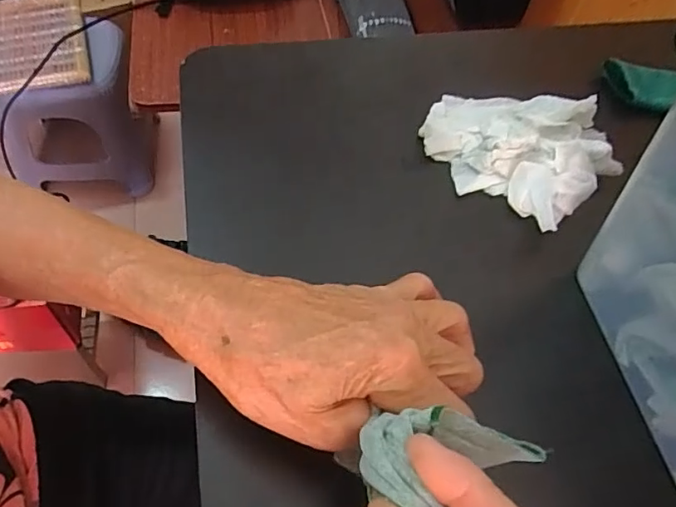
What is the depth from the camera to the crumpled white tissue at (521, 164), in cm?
33.8
